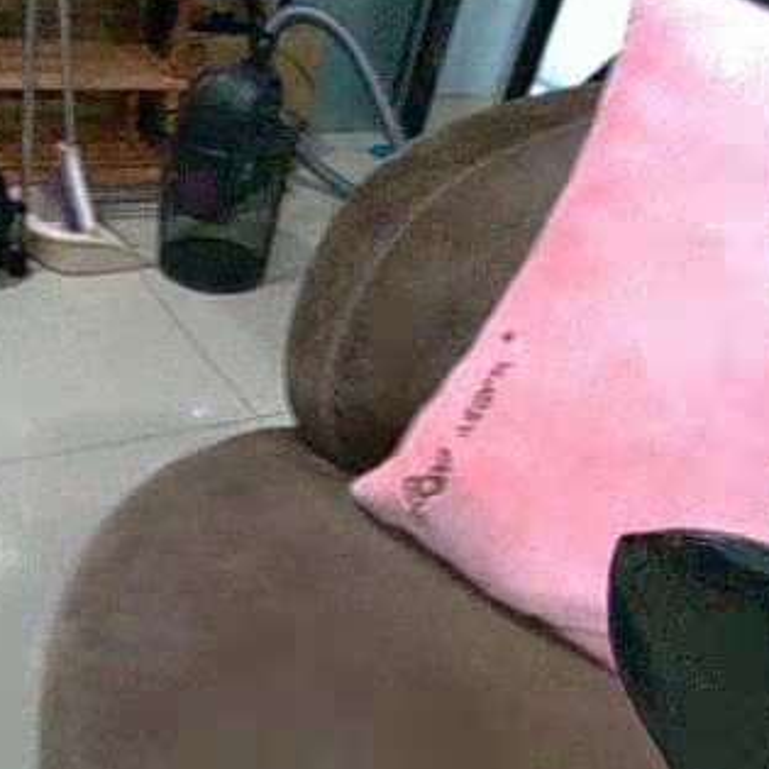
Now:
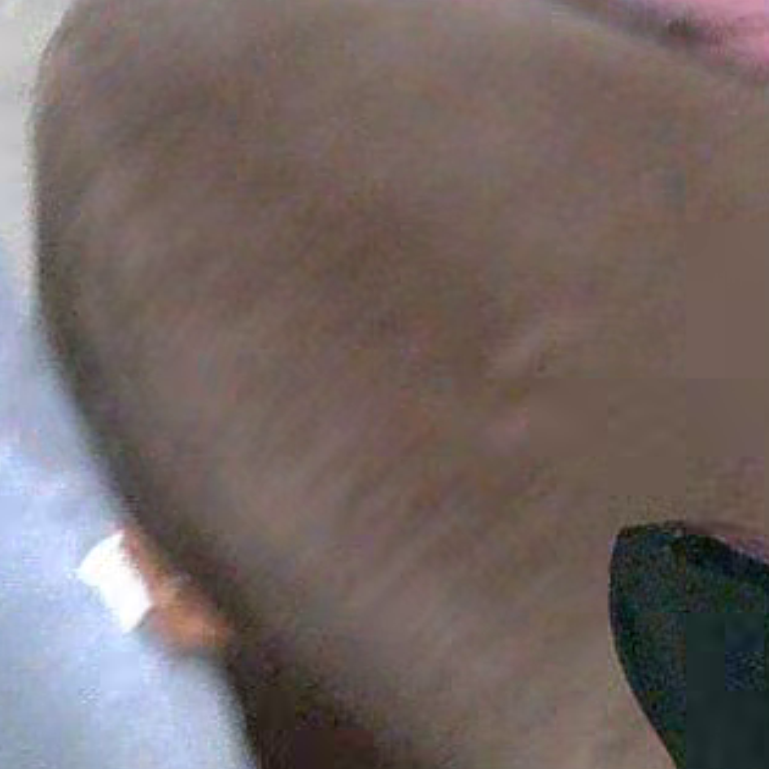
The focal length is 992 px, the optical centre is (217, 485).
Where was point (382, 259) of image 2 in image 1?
out of view
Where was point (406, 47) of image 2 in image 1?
[312, 668]
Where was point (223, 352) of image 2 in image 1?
out of view
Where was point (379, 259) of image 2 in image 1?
out of view
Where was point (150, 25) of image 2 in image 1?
[131, 620]
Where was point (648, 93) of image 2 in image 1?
[490, 712]
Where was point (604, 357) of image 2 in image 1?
out of view
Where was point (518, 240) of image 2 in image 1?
out of view
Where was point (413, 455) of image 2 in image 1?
out of view
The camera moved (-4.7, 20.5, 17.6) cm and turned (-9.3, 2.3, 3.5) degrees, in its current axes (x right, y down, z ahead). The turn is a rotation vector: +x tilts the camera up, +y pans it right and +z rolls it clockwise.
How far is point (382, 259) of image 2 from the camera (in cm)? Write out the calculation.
Same point in image 1: out of view, so can't triangulate
Depth by eye ~ 35.4 cm
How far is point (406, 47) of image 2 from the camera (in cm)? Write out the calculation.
Same point in image 1: (312, 668)
Lens distortion: small
Corrected for the turn = (312, 668) rotated by (9.3, -2.3, -3.5) degrees = (277, 500)
Shift in y = 500 - 47 = 453 px
Pixels from centre = 500 - 485 = 15 px
Depth = (focal length * move down - pixels from centre * move ahead) / shift = (992 * 20.5 - 15 * 17.6) / 453 = (20336 - 264) / 453 = 20072 / 453 = 44.3 cm
